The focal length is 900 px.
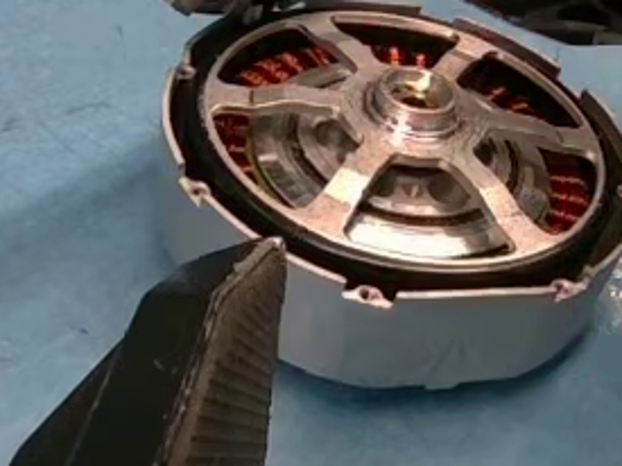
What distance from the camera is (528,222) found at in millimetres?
157

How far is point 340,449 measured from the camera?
0.539 ft

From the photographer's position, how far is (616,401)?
18.2 cm

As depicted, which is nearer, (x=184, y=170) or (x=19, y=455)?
(x=19, y=455)

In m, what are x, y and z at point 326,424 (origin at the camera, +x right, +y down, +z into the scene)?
(0.003, 0.036, 0.168)

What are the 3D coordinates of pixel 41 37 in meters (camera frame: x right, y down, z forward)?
(-0.070, -0.052, 0.243)

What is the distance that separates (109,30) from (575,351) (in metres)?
0.151

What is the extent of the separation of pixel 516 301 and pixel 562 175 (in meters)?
0.037

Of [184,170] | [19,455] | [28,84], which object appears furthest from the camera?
[28,84]

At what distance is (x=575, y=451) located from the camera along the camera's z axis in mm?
171

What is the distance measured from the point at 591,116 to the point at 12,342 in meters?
0.123

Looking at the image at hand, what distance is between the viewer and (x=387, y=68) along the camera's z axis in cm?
18.5

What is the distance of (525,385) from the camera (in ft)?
0.596

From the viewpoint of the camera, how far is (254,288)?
0.311 feet

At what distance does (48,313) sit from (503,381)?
90 mm

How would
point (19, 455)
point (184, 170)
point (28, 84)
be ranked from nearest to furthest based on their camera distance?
point (19, 455)
point (184, 170)
point (28, 84)

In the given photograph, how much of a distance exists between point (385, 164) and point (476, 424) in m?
0.054

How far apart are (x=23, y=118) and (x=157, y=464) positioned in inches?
6.54

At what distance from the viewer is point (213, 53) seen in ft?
0.590

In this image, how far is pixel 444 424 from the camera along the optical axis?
17.1cm

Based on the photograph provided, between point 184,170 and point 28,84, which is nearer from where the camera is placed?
point 184,170

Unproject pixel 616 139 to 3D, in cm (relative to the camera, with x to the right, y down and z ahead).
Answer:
(6.4, -2.0, 18.2)
